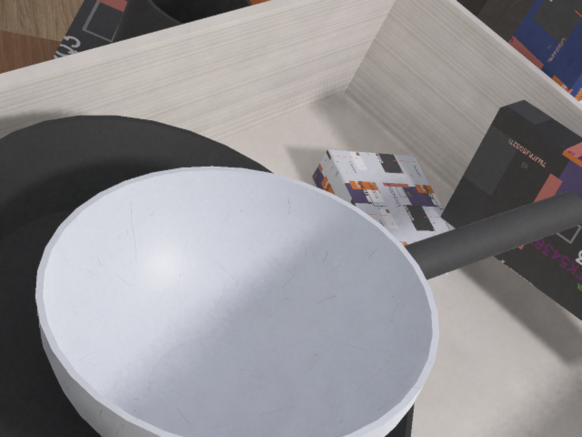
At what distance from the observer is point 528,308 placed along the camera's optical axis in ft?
2.601

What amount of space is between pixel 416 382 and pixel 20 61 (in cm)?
41.4

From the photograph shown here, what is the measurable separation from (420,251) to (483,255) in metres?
0.046

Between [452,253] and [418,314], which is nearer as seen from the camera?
[418,314]

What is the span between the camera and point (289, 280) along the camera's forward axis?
567 mm

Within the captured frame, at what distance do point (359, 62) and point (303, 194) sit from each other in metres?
0.338

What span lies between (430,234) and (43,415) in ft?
1.118

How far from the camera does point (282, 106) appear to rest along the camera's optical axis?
823mm

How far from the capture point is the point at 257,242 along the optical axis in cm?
56.8

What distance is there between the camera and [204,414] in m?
0.518

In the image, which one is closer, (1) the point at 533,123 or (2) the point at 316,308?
(2) the point at 316,308

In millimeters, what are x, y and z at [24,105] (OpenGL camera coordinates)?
(-135, 57, -576)

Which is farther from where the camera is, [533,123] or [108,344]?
[533,123]

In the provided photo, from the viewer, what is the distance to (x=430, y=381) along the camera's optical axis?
2.297ft

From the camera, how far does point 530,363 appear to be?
751mm

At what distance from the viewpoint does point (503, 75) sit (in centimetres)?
80.3

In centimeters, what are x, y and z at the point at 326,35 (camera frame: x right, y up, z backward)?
(2.5, 12.7, -79.2)

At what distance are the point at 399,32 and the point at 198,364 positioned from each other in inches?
15.29

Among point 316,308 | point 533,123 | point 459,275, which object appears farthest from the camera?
point 459,275

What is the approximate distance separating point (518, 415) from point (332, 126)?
0.264 metres

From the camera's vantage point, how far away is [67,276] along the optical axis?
1.676 feet

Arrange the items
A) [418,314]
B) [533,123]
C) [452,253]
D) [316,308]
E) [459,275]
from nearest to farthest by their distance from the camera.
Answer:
[418,314], [316,308], [452,253], [533,123], [459,275]

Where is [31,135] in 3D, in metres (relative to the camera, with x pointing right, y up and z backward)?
(-0.124, 0.040, -0.542)
